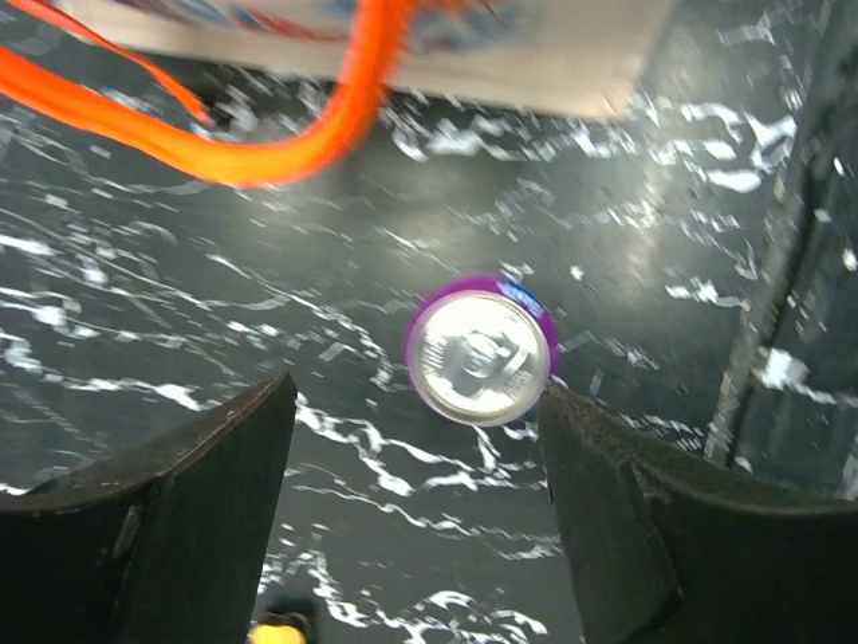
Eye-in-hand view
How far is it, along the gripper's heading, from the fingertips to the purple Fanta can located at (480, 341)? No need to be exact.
2 inches or so.
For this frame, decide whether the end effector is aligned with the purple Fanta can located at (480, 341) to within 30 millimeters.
No
